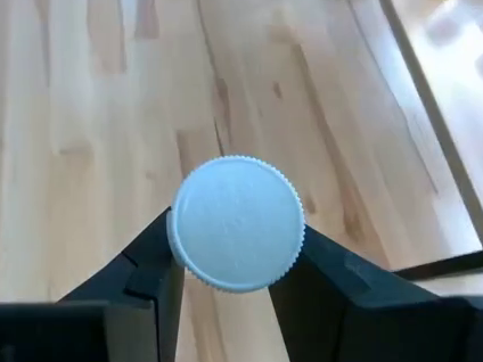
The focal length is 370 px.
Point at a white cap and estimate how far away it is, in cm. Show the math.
Location: (237, 216)
Edge pixels: (177, 193), (297, 253)
Size in the image = sqrt((297 - 177)**2 + (253 - 193)**2) = 134 px
True size ~ 2.6 cm
Depth = focal length * true size / size in the image = 370 * 2.6 / 134 = 7.2 cm
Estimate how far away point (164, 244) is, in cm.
8.0
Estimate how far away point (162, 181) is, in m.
0.377
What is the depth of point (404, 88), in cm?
45.6
